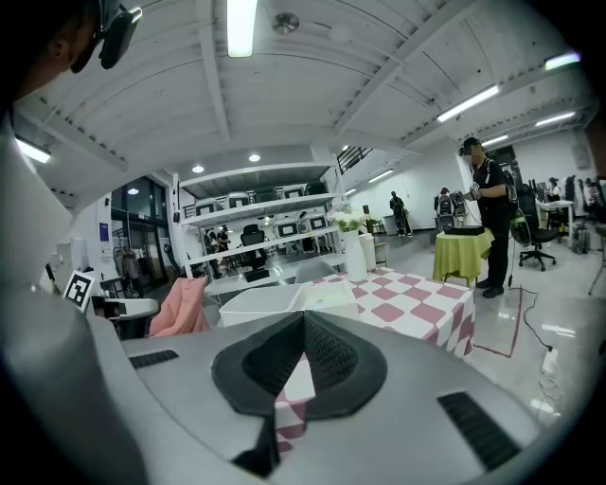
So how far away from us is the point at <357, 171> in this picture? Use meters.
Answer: 4.773
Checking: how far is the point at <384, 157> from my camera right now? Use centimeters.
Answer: 378.5
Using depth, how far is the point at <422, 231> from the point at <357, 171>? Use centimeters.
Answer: 307.6
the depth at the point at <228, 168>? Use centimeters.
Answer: 241.9
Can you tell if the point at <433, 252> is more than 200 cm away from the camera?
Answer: yes
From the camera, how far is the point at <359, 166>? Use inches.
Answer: 182.8
